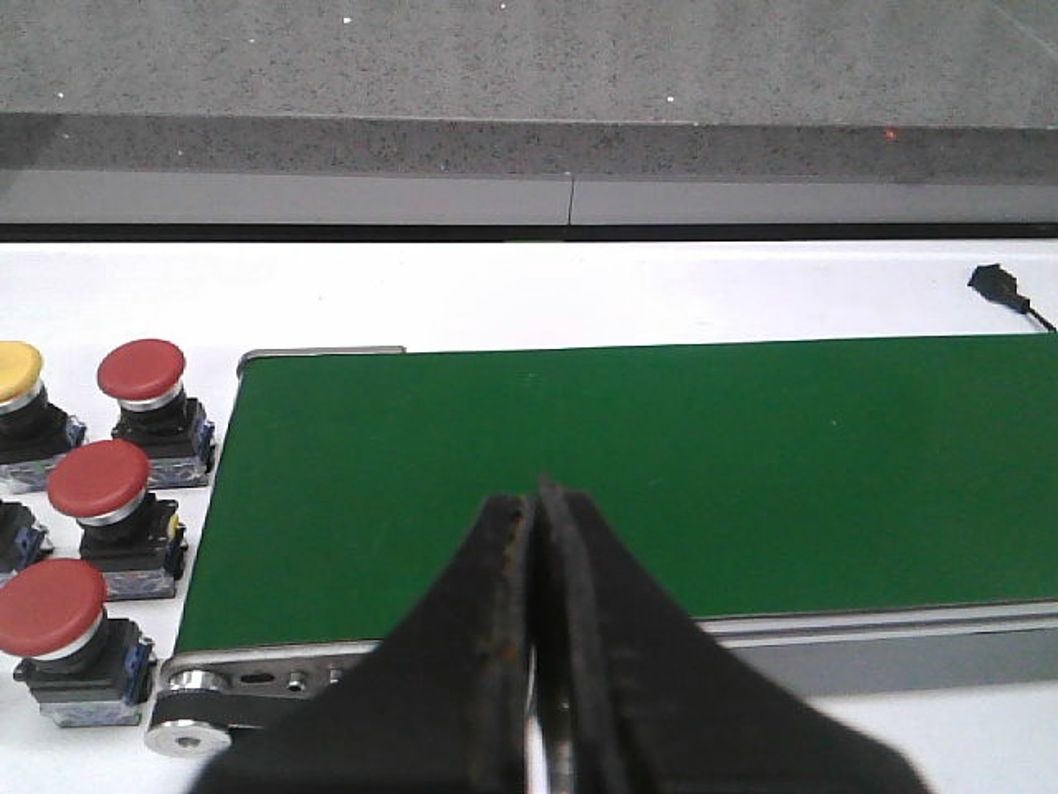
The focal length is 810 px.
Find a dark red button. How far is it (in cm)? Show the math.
Location: (53, 602)
Edge pixels: (52, 559), (52, 652)
Size in the image = 652 - 559 = 93 px
Actual size ≈ 3.5 cm
Depth = focal length × actual size / size in the image = 810 × 3.5 / 93 = 30.5 cm
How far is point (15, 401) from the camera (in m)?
0.369
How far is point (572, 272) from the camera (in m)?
0.563
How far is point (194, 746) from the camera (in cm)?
27.8
